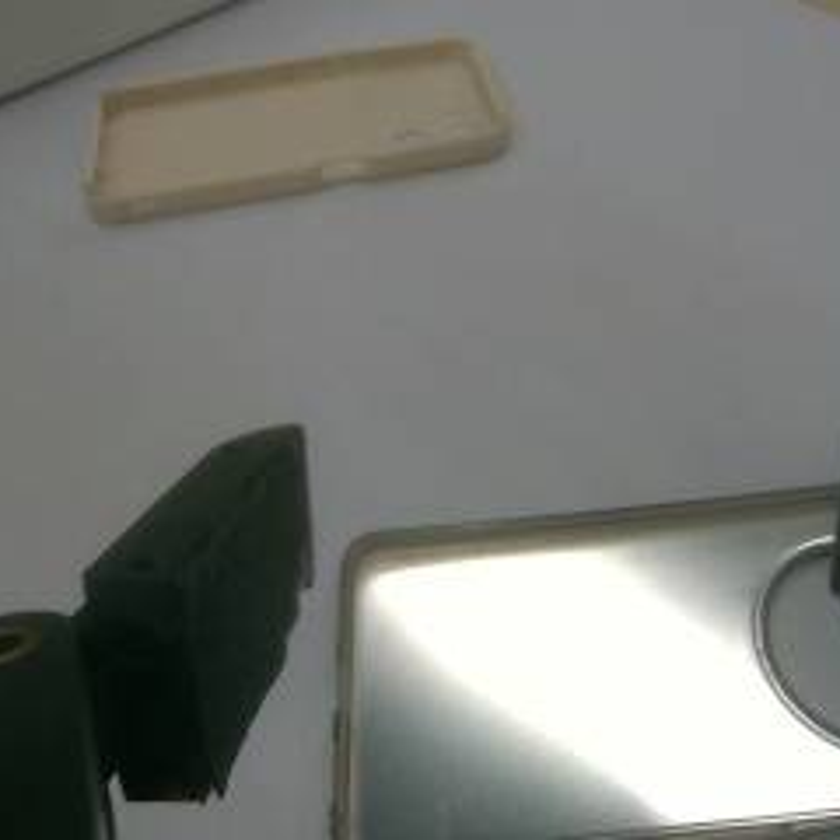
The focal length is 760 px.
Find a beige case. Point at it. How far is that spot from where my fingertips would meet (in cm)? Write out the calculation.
Where the fingertips would meet: at (562, 464), depth ≈ 11.2 cm
Beige case: at (260, 131), depth ≈ 31.8 cm
Ahead = object depth - fingertip depth = 31.8 - 11.2 = 20.6 cm
Right of the fingertips ≈ -11.0 cm
Down from the fingertips ≈ -12.8 cm
Total distance = √(ahead² + right² + down²) = √(20.6² + (-11.0)² + (-12.8)²) = 26.6 cm
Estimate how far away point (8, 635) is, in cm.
6.5
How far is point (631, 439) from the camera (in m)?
0.23
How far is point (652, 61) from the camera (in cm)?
35.0
